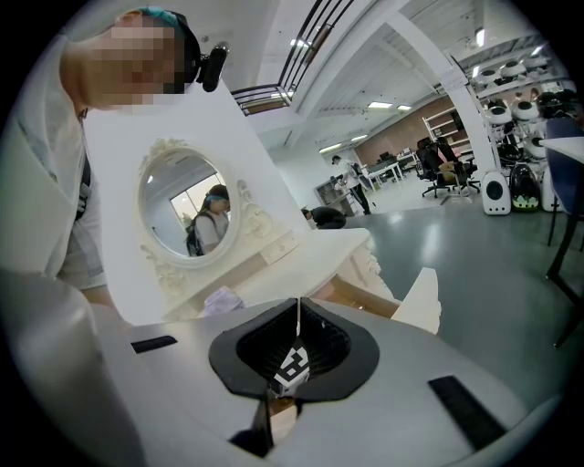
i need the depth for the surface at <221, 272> 20.5 in
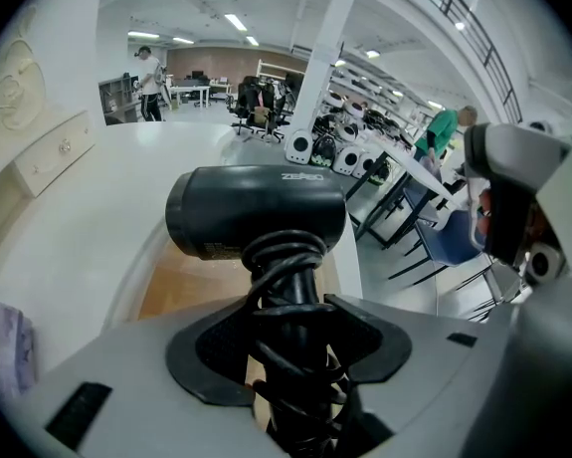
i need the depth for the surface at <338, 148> 73.9 in
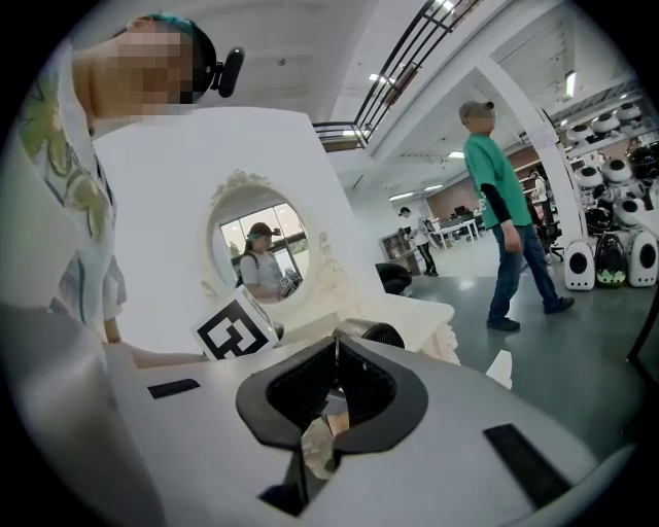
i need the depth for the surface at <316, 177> 29.2 in
